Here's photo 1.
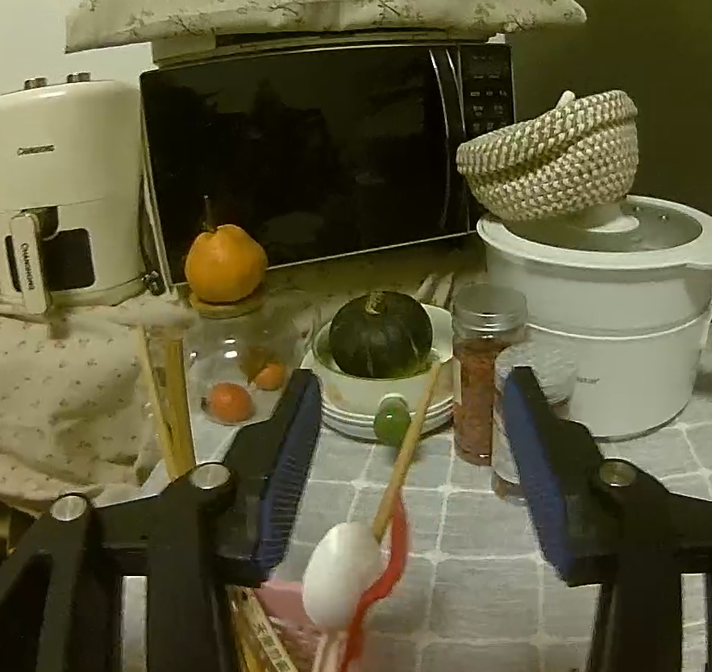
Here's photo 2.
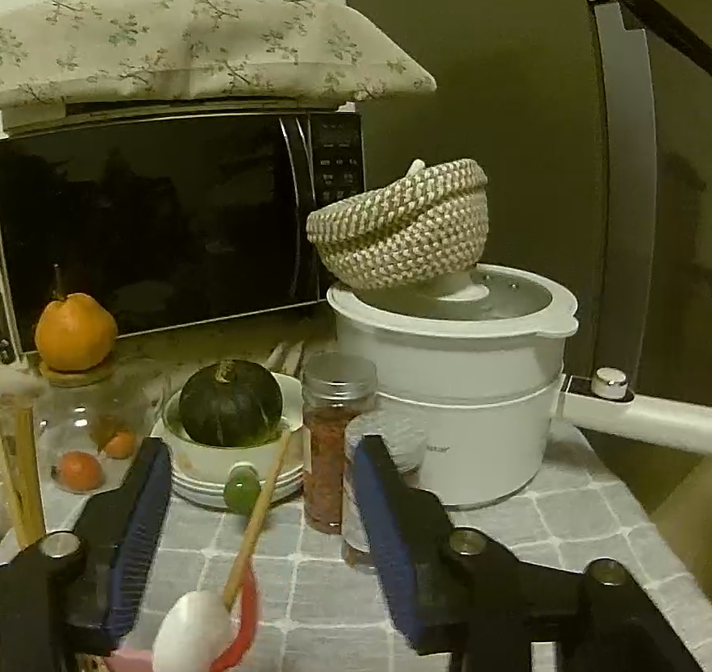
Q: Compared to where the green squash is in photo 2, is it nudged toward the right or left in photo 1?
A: right
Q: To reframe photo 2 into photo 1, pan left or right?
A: left
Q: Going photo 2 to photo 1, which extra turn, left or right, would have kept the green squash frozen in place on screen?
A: right
